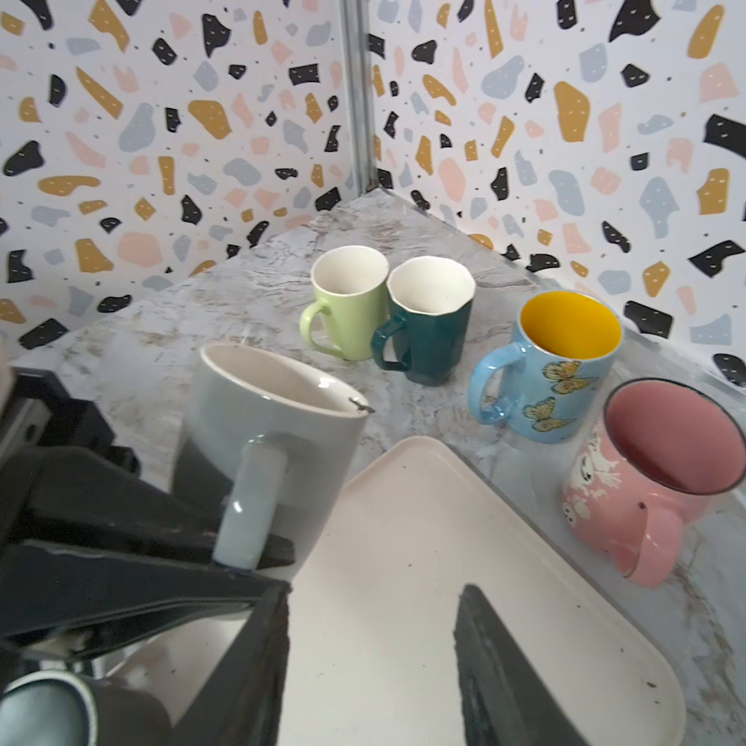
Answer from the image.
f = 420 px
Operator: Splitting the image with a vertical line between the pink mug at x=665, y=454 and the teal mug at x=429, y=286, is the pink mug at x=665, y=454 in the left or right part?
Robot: Right
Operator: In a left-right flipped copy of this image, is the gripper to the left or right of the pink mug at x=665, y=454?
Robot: Right
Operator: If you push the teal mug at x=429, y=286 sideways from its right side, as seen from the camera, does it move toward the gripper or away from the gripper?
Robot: Toward the gripper
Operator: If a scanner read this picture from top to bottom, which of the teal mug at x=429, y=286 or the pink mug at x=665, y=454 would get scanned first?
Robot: The teal mug
